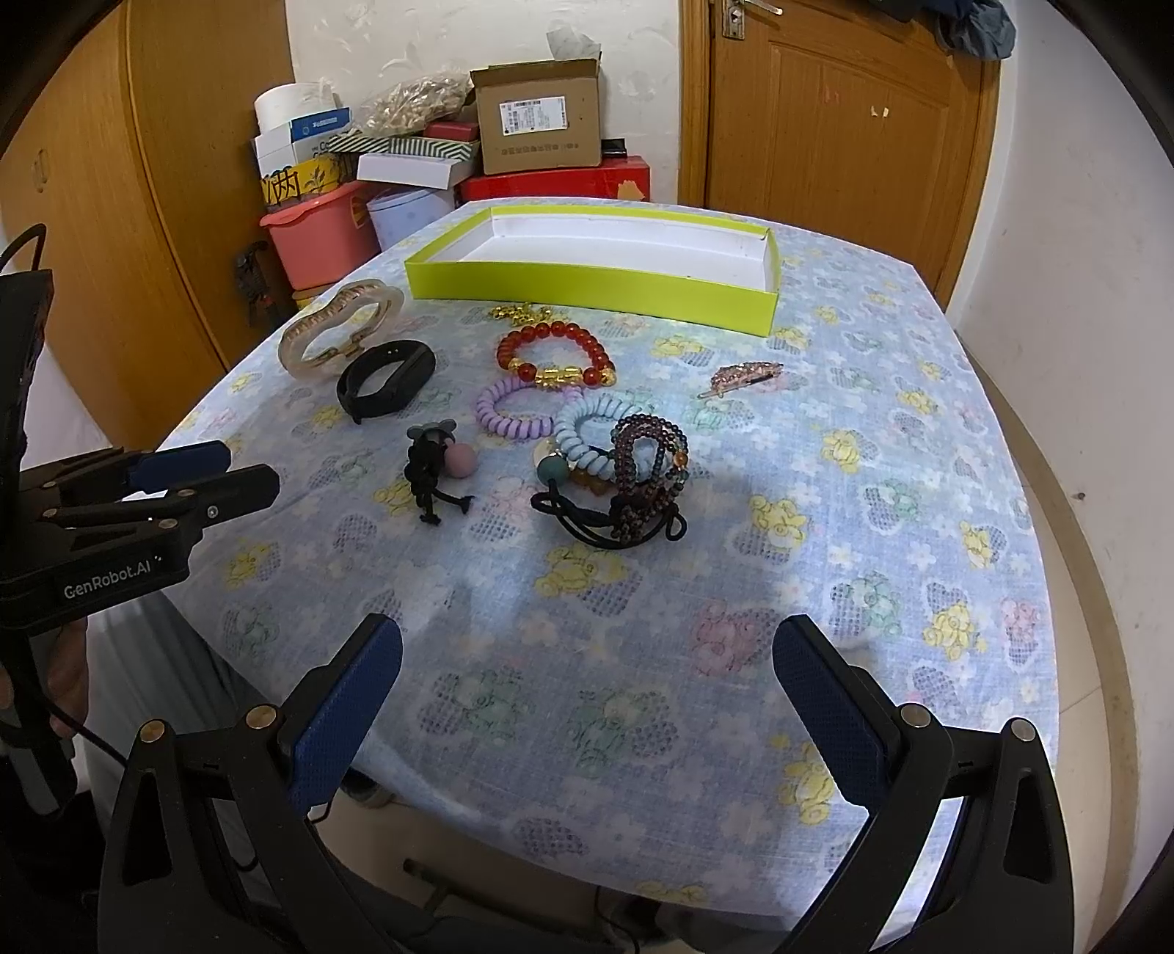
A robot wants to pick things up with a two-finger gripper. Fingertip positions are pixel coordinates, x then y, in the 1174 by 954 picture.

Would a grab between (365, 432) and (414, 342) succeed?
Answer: Yes

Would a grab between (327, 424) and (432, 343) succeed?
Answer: Yes

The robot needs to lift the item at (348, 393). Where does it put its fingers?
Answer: [[326, 412], [451, 354]]

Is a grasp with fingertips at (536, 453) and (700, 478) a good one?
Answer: Yes

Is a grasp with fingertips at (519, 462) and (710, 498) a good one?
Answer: Yes

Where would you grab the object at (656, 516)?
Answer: [[523, 454], [710, 467]]

